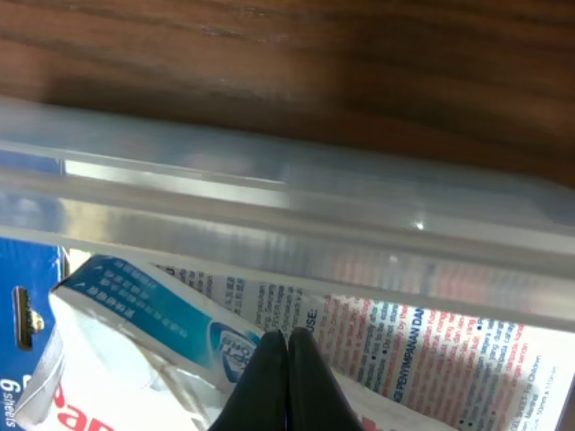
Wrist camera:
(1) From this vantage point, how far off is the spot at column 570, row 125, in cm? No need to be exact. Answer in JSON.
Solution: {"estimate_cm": 13}
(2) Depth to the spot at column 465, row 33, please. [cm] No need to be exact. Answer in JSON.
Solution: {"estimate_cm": 12}
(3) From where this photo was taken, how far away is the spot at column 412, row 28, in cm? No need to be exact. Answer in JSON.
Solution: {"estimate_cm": 12}
